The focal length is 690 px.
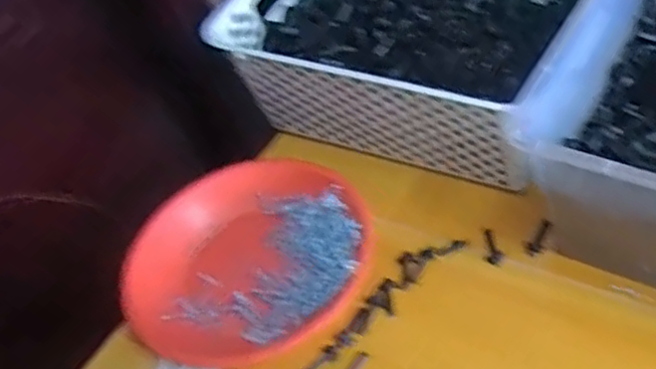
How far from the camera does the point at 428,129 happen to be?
56.5cm

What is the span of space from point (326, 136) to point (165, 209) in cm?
15.2

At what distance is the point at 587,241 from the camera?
50.8 centimetres

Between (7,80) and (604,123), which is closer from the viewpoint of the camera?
(604,123)

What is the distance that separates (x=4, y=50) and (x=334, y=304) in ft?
0.978

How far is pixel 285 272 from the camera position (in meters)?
0.570

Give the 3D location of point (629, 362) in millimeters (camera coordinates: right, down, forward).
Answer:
(209, 124, 447)

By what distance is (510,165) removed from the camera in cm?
54.6

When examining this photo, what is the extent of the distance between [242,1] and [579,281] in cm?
38.2

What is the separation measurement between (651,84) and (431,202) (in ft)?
0.694

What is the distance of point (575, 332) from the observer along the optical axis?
475 millimetres

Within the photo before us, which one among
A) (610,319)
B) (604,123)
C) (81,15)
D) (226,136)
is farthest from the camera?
(226,136)

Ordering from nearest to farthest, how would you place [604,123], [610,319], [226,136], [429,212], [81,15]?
[610,319]
[604,123]
[429,212]
[81,15]
[226,136]

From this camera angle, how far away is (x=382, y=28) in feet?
2.145

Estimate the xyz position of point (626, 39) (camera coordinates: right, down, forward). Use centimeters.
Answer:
(25.2, -12.5, 56.3)

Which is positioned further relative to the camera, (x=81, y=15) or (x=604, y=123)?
(x=81, y=15)

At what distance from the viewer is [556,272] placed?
51.3cm

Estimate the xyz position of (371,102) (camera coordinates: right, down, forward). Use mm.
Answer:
(38, -66, 578)

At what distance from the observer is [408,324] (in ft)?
1.701

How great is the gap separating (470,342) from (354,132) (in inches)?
8.99

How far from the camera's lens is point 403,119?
574 mm

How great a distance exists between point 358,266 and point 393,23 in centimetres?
24.4
